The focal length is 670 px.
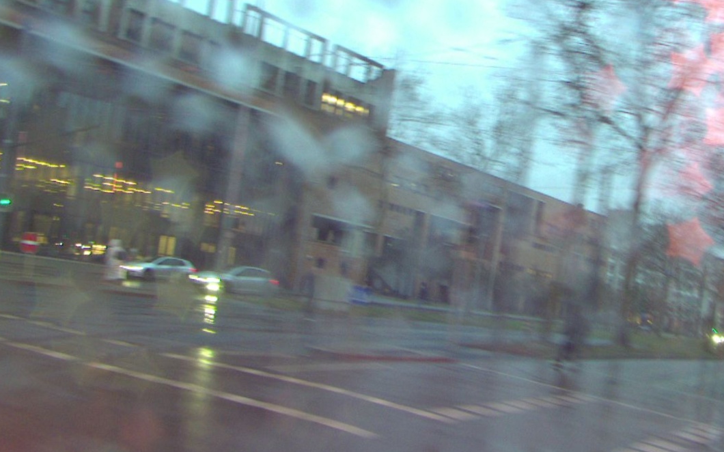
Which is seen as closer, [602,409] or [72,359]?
[72,359]

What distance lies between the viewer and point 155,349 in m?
11.2

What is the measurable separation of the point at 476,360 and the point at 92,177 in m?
33.7

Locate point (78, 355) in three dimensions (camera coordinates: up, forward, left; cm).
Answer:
(-175, 965, 390)

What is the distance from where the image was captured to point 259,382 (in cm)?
901

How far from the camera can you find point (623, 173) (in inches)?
1290

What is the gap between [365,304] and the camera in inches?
541

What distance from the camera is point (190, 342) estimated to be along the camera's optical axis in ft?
41.0

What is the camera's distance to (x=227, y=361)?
1056 centimetres

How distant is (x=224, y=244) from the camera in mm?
24642

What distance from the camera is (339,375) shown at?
13.7 meters

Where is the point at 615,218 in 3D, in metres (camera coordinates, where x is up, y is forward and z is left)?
(0.73, 65.28, -25.18)

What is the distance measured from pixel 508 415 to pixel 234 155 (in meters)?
17.6

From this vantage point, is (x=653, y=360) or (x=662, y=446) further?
(x=653, y=360)

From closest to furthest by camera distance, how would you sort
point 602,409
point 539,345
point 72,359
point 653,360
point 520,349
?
1. point 72,359
2. point 602,409
3. point 520,349
4. point 539,345
5. point 653,360

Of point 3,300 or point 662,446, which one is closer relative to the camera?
point 662,446

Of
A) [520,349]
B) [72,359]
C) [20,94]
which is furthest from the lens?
[20,94]

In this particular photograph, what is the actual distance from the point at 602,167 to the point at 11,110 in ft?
96.2

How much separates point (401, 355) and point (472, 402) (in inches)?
167

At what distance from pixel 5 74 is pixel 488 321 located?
104 feet

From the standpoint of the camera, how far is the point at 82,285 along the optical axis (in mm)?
21190

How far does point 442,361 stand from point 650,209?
1682 cm

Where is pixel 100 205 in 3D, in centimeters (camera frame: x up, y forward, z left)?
(108, 4316, 1586)
